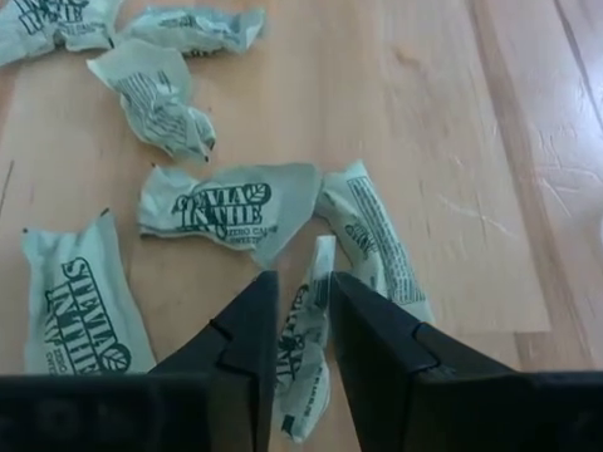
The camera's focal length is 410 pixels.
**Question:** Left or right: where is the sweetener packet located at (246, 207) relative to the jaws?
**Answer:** Left.

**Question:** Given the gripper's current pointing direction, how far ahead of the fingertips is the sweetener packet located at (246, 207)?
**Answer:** Roughly 1.7 cm ahead of the tips.

